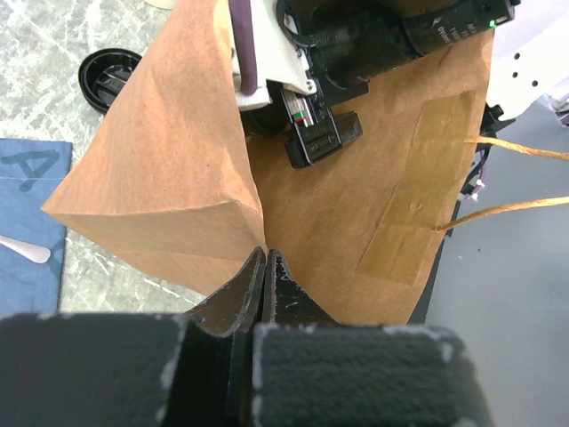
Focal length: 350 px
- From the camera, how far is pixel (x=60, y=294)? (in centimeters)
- 36.7 centimeters.
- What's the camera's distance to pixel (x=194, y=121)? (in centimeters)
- 15.9 centimeters.
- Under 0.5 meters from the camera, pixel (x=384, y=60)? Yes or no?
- Yes.
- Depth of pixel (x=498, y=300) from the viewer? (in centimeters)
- 50.0 centimeters.
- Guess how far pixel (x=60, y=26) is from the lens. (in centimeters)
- 46.7 centimeters.
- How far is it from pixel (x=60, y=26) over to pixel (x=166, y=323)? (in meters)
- 0.587 meters.
